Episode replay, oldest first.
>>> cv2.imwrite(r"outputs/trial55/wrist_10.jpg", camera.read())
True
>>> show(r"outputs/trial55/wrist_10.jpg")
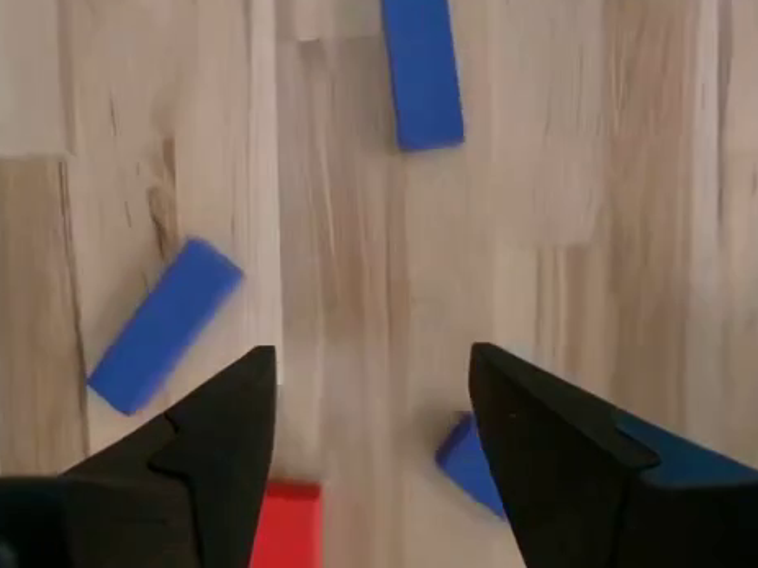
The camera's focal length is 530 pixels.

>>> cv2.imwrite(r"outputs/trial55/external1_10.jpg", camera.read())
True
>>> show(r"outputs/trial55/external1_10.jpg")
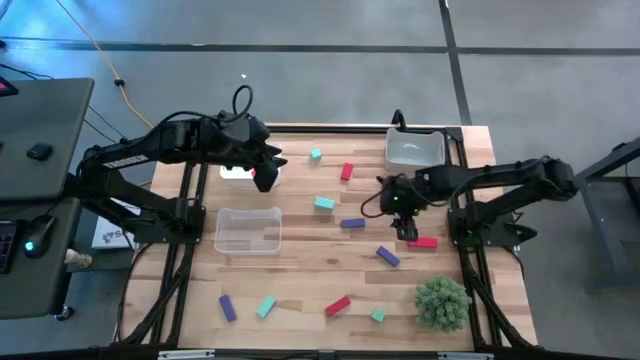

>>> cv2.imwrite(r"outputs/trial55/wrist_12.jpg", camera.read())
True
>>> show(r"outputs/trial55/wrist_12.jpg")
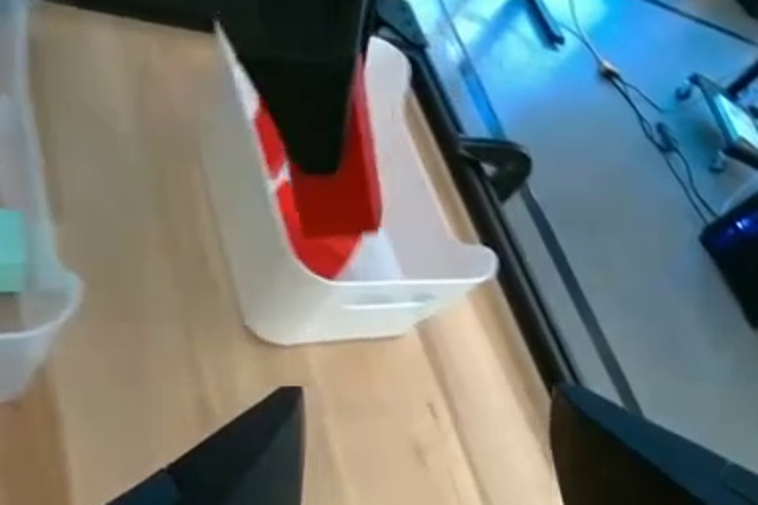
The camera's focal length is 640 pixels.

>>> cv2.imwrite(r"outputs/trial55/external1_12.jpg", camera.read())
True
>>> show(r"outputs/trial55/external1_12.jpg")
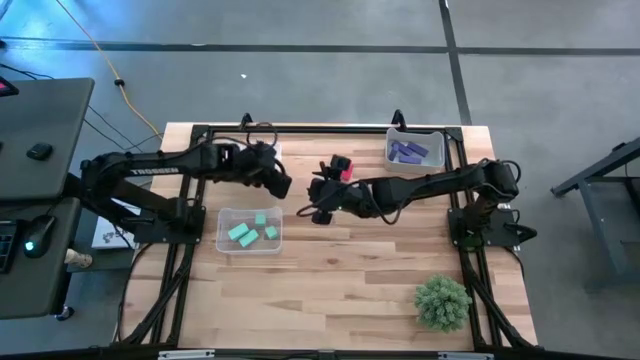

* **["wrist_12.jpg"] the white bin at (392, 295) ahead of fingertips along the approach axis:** 23.4 centimetres.
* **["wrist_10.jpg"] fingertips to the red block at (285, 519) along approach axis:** 7.2 centimetres.
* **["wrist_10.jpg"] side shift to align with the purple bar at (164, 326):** 7.8 centimetres left.
